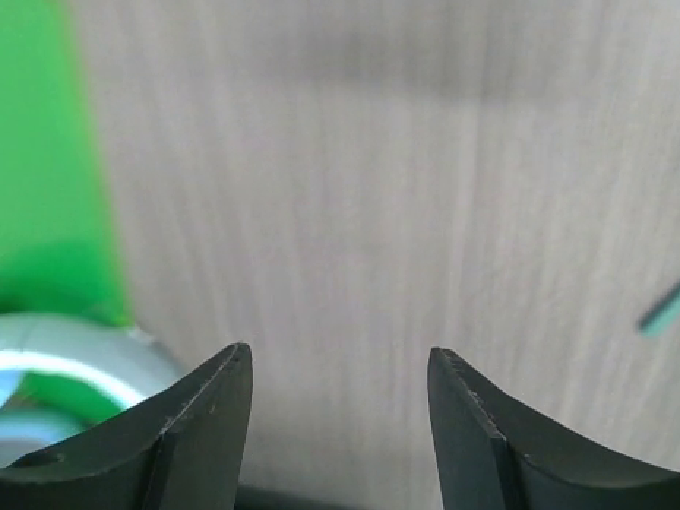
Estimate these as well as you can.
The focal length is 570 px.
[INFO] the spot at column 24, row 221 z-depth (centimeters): 33.2
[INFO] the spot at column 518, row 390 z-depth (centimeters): 32.2
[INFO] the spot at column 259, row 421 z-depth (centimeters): 39.5
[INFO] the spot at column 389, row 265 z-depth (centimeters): 29.2
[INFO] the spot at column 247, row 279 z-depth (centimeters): 31.9
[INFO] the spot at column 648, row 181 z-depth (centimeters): 23.6
